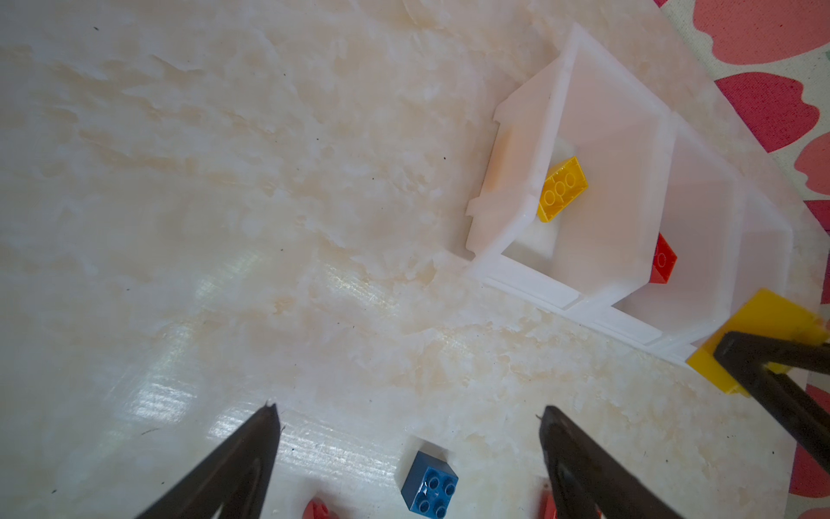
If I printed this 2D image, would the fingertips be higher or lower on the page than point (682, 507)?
The fingertips are higher in the 2D image.
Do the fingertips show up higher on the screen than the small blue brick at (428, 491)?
Yes.
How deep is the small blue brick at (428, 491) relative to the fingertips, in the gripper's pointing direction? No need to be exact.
6 centimeters or so.
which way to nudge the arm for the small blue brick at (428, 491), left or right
My answer: right.
